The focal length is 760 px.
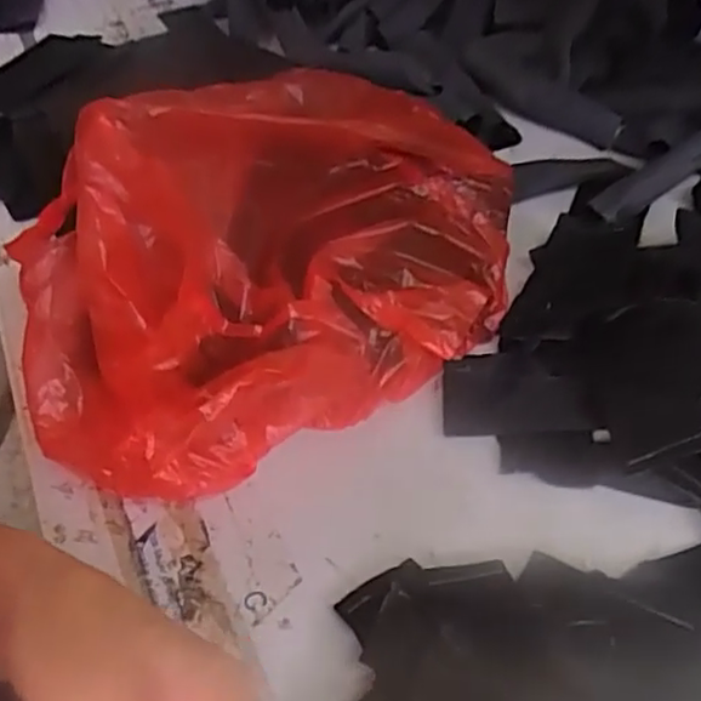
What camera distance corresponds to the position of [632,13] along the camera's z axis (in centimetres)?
70.3

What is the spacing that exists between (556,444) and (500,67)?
0.430 meters

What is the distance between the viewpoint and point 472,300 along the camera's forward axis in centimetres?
52.7

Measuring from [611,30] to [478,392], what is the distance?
0.386 m

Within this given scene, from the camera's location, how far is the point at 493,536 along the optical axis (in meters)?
0.433

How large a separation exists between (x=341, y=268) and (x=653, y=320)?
0.608ft

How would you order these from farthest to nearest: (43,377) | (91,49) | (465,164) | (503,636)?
1. (91,49)
2. (465,164)
3. (43,377)
4. (503,636)

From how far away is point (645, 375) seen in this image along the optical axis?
473mm

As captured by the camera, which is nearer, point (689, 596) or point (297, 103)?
point (689, 596)

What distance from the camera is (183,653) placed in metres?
0.216

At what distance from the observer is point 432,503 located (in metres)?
0.446

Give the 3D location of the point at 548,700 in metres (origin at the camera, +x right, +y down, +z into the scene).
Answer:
(0.090, 0.163, 0.348)

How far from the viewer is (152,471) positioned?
0.395 m

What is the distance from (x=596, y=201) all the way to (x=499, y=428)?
217 mm

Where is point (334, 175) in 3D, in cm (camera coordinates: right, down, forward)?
(-1.6, -11.7, 56.3)

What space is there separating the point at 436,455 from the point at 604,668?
153mm

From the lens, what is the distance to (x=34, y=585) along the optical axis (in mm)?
232

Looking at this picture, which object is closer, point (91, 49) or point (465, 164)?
point (465, 164)

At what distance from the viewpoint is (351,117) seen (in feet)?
1.664

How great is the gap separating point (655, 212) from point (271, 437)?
358 mm

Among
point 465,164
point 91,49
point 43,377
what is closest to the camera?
point 43,377

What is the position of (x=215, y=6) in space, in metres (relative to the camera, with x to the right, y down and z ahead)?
(-0.159, -0.373, 0.904)

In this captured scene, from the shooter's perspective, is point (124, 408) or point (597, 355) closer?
point (124, 408)
